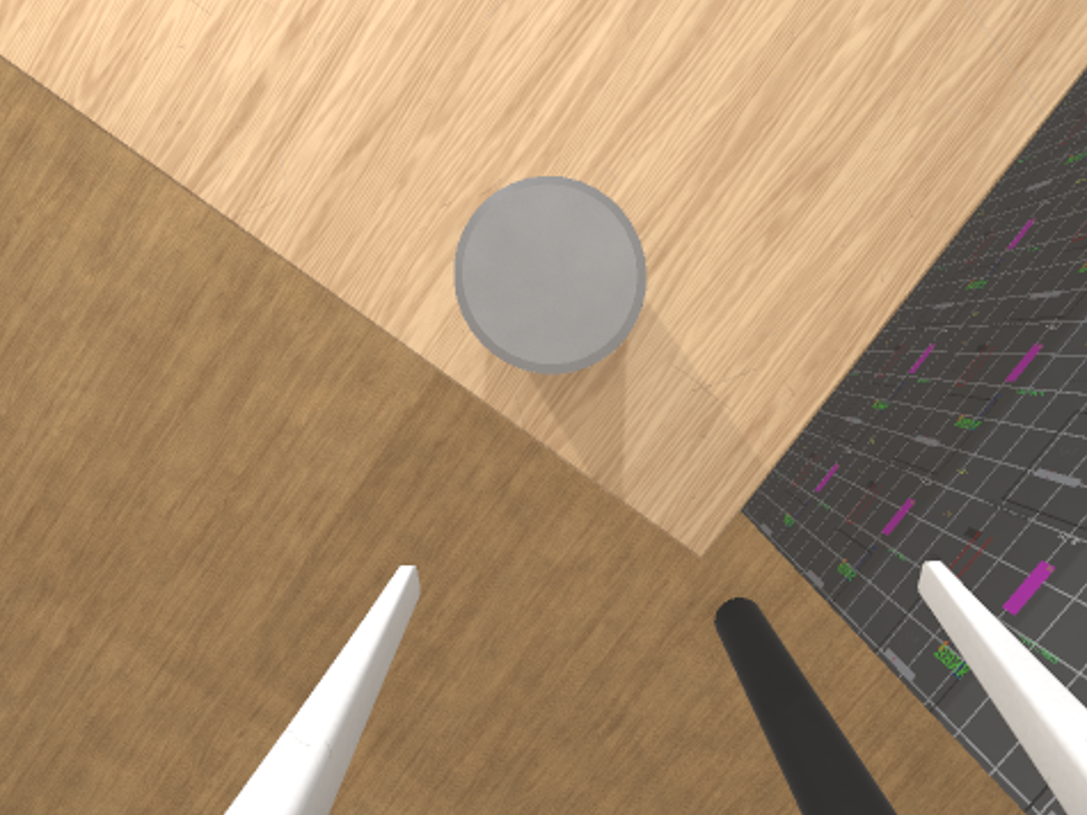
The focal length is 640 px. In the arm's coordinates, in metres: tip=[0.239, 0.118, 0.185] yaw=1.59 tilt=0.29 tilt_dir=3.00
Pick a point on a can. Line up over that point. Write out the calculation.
Can: pixel (550, 275)
Where the gripper would land: (612, 422)
Gap right in the picture ≈ -0.028 m
Gap up in the picture ≈ 0.070 m
Picture right, in the arm's axes = (cos(yaw), sin(yaw)) = (cos(1.59), sin(1.59)) = (-0.019, 1.000)
Picture up, in the arm's axes = (-sin(yaw), cos(yaw)) = (-1.000, -0.019)
Move = gap right × picture right + gap up × picture up = -0.028 × (-0.019, 1.000) + 0.070 × (-1.000, -0.019) = (-0.069, -0.029) m
Goal = tip + move = (0.239, 0.118) + (-0.069, -0.029) = (0.170, 0.089) m
Distance to move = √((-0.069)² + (-0.029)²) = 0.075 m
Lined up to begin with (within 0.02 m)? 0.075 ≥ 0.02, so no
